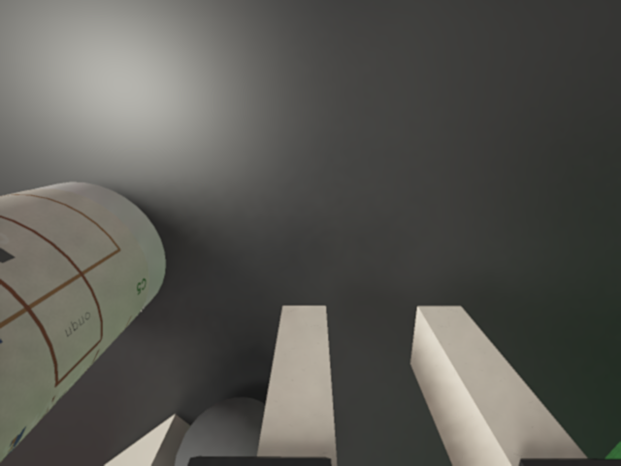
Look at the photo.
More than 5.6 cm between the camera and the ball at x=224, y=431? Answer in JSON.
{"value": true}
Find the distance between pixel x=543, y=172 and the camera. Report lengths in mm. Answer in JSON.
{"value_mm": 127}
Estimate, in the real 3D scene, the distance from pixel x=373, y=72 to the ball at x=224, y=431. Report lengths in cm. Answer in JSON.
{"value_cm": 15.6}
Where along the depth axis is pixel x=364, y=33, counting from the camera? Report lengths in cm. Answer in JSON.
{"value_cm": 11.1}
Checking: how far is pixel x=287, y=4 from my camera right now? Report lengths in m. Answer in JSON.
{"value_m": 0.108}
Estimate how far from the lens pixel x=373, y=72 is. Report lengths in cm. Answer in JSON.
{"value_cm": 11.5}
